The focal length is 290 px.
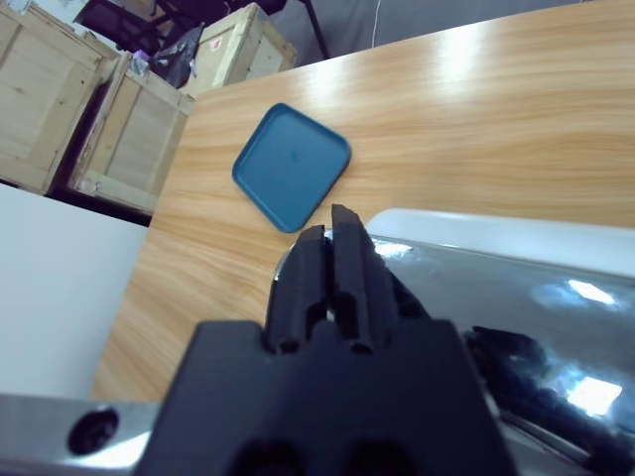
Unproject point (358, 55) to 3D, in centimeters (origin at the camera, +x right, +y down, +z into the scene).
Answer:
(5.2, -31.3, 46.5)

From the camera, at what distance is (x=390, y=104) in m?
0.408

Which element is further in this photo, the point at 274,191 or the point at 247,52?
the point at 247,52

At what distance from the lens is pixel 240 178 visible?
21.71 inches

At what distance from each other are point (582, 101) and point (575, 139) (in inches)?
1.63

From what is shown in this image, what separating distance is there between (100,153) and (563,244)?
1221 mm

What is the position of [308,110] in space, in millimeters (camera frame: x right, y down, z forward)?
(-30, -240, 500)

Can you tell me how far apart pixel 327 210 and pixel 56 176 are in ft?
3.243

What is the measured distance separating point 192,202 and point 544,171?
608mm

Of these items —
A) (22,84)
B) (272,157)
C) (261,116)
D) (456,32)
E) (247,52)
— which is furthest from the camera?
(247,52)

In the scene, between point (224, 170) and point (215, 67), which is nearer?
point (224, 170)

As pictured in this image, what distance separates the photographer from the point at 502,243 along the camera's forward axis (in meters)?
0.102

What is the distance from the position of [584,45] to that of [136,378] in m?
0.852

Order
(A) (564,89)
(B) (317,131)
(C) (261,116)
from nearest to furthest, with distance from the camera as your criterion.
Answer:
1. (A) (564,89)
2. (B) (317,131)
3. (C) (261,116)

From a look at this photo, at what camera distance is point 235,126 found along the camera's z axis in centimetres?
61.7

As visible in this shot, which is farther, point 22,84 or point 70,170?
point 70,170

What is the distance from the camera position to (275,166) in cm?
50.5

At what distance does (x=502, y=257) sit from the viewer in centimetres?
9.8

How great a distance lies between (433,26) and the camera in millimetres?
1316

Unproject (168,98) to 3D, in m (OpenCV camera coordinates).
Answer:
(-0.593, -0.578, 1.104)

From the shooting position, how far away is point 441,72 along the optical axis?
1.234 feet

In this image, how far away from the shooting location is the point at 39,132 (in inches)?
31.52

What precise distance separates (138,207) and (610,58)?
4.046 feet
